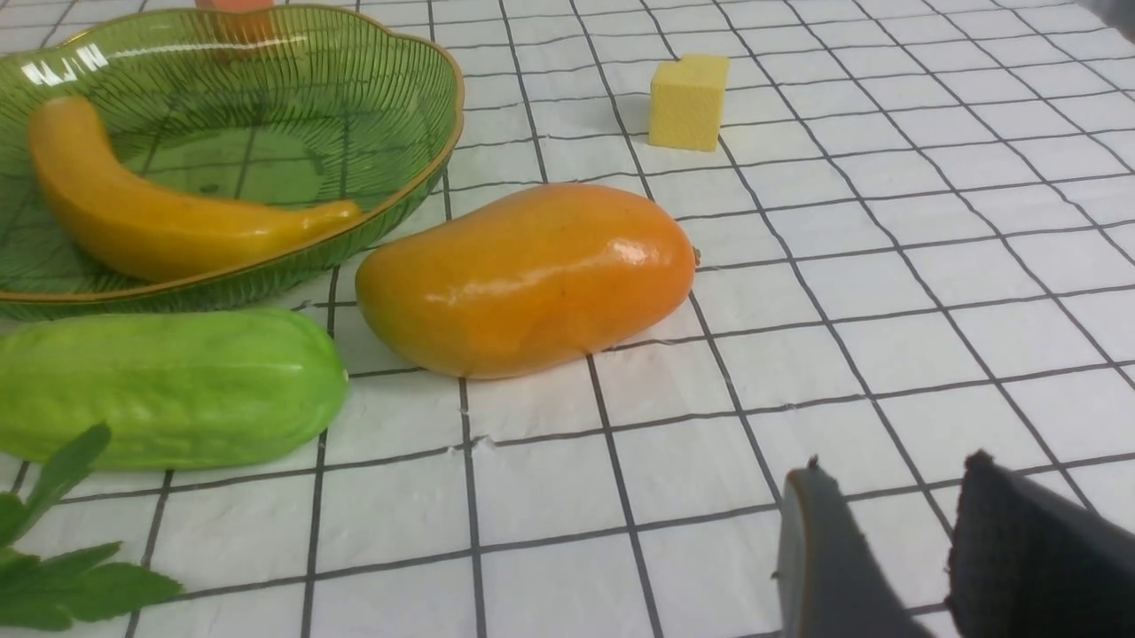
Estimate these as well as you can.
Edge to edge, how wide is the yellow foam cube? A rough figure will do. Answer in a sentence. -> My estimate is 36 millimeters.
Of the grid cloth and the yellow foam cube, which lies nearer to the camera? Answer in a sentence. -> The grid cloth is closer to the camera.
